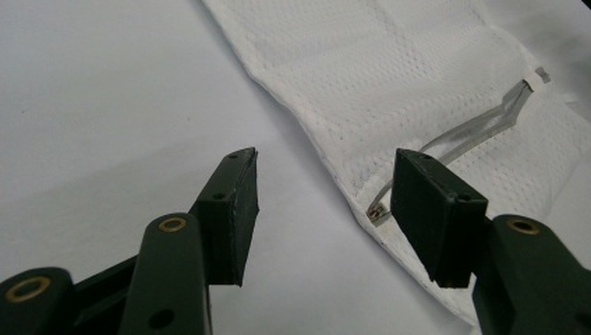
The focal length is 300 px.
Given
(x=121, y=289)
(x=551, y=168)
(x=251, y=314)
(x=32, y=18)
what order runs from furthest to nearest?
1. (x=551, y=168)
2. (x=32, y=18)
3. (x=251, y=314)
4. (x=121, y=289)

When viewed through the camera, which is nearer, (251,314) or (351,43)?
(251,314)

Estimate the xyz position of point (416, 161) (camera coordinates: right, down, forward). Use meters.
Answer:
(0.037, -0.002, 0.094)

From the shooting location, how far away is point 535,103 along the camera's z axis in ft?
0.923

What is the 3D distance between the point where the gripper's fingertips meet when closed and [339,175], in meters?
0.063

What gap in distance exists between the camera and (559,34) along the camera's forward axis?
1.189ft

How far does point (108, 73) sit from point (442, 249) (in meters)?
0.170

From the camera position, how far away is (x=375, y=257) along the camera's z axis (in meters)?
0.164

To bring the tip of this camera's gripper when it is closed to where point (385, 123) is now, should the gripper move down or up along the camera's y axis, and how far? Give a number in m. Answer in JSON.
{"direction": "up", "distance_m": 0.029}

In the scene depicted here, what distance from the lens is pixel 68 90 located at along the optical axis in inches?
5.71

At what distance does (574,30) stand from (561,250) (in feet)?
1.565

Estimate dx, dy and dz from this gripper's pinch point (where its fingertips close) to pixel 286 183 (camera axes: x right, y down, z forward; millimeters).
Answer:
(-15, 7, 53)

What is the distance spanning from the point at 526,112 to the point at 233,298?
11.45 inches

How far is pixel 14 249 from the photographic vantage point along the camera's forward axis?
0.377 feet

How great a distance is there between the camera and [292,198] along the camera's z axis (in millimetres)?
161

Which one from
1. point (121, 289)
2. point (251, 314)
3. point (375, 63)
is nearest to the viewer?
point (121, 289)

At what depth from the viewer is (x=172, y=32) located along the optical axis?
0.582ft

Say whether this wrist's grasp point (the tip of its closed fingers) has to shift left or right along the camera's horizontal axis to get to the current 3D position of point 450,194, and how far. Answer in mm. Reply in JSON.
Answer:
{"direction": "right", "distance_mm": 29}

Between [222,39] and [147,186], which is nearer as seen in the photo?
[147,186]

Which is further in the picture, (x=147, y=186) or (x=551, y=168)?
(x=551, y=168)

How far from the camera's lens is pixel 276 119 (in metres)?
0.178

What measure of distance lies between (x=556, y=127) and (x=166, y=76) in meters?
0.332

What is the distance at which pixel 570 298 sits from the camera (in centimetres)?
5.0

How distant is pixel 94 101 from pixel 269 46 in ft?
0.344

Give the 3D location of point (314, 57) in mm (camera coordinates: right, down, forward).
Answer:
(13, -74, 205)

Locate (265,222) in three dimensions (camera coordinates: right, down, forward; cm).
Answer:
(-1.5, 2.7, 15.1)

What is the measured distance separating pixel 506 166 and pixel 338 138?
5.70 inches
